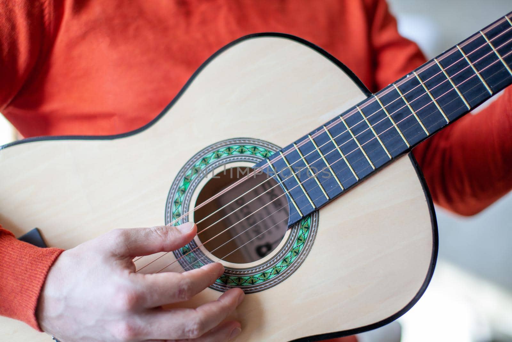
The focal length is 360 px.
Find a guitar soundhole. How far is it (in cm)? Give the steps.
Pixel: (242, 216)
Edge pixels: (224, 259), (260, 174)
Size in pixels = √((260 - 224)² + (259 - 174)²) = 92 px
True size ≈ 8.2 cm
Depth = focal length · true size / size in pixels = 360 · 8.2 / 92 = 32.1 cm
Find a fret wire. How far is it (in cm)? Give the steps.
Pixel: (311, 171)
Edge pixels: (293, 143), (329, 199)
Size in pixels = √((329 - 293)² + (199 - 143)²) = 67 px
True size ≈ 5.8 cm
Depth = focal length · true size / size in pixels = 360 · 5.8 / 67 = 31.2 cm
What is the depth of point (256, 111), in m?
0.324
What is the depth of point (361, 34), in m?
0.424
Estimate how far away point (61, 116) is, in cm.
38.7
